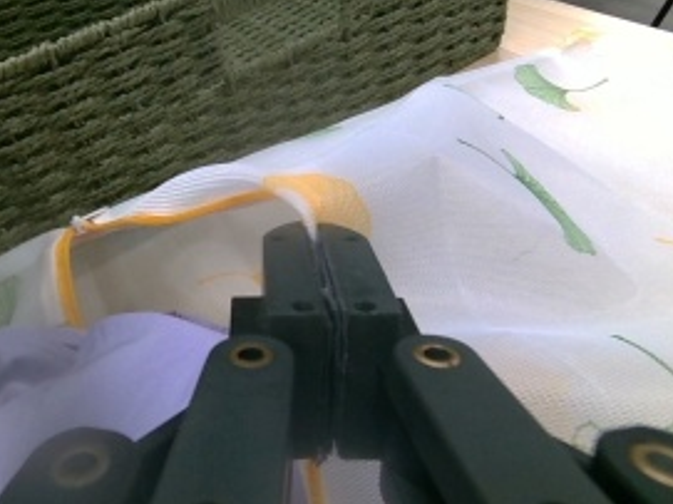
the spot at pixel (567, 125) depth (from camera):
34.7 centimeters
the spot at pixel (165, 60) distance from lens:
25.5 centimeters
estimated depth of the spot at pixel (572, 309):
25.3 centimeters
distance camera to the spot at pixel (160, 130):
27.3 centimeters
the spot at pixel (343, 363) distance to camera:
8.1 centimeters
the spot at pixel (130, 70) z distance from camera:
24.7 centimeters
